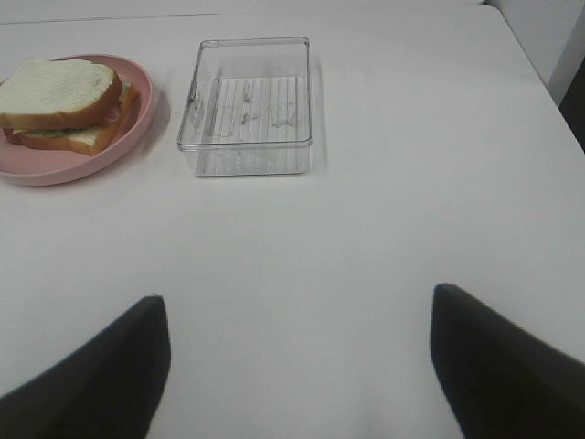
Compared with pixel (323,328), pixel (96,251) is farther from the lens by 2.4 in.
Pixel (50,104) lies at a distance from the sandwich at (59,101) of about 0.4 in.
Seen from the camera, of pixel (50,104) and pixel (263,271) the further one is pixel (50,104).
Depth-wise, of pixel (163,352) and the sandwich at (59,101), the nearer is pixel (163,352).
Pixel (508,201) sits 17.3 in from the camera.
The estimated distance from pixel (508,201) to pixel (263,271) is 9.5 in.
